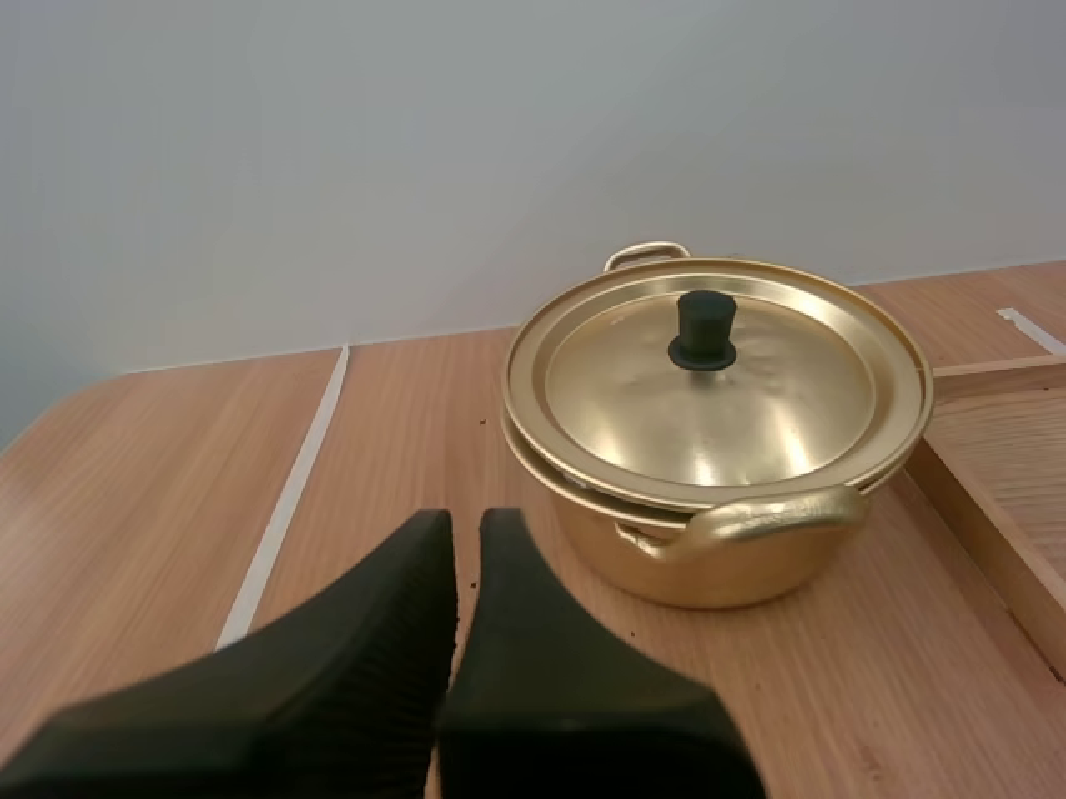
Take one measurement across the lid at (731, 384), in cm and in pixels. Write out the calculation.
Real span ≈ 16.7 cm
Opposite edges: (505, 384), (931, 384)
Apparent span = 931 - 505 = 426 px
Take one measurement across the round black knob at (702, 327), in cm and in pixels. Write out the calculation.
Real span ≈ 3.2 cm
Opposite edges: (702, 290), (702, 370)
Apparent span = 370 - 290 = 80 px
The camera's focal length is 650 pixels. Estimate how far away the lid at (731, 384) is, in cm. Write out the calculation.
Depth = focal length · real span / apparent span = 650 · 16.7 / 426 = 25.5 cm
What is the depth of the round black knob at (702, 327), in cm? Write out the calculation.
Depth = focal length · real span / apparent span = 650 · 3.2 / 80 = 26.0 cm
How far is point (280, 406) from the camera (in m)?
0.43
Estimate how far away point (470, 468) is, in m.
0.36
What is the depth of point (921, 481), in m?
0.30
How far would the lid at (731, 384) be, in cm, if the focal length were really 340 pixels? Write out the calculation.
Depth = focal length · real span / apparent span = 340 · 16.7 / 426 = 13.3 cm
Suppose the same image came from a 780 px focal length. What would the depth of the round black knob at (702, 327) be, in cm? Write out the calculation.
Depth = focal length · real span / apparent span = 780 · 3.2 / 80 = 31.2 cm
